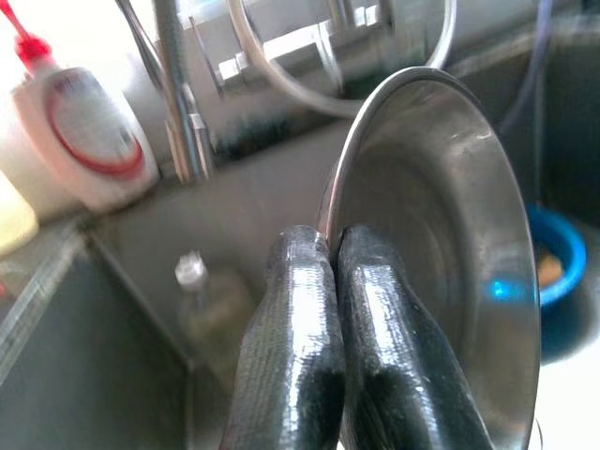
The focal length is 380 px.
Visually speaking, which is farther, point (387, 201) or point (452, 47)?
point (452, 47)

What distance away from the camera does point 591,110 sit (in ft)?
1.20

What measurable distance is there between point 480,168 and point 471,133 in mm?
22

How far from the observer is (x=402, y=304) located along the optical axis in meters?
0.07

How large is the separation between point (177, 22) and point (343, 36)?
0.643ft

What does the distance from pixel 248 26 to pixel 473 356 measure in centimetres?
31.3

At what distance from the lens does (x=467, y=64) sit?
0.39m

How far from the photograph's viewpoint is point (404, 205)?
17.7 cm

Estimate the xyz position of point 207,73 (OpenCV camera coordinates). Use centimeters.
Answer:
(-9.4, -14.8, 36.6)

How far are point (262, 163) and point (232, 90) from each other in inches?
2.95

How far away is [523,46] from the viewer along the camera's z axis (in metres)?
0.39

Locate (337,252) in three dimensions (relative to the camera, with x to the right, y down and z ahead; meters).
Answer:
(0.009, 0.007, 0.092)

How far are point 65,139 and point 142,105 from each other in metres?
0.09

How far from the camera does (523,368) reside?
0.616 ft

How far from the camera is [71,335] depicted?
0.912 feet

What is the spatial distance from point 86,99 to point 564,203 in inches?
20.70

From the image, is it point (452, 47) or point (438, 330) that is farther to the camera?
point (452, 47)

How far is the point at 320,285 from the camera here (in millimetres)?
67

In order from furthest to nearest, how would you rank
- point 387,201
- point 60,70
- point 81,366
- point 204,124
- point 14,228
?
point 14,228
point 60,70
point 81,366
point 204,124
point 387,201

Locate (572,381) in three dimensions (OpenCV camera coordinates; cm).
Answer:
(22.5, 13.1, 30.7)

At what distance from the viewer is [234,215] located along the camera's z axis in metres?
0.39

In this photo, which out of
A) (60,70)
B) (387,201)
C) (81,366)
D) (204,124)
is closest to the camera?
(387,201)

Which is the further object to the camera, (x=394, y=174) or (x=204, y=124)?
(x=204, y=124)
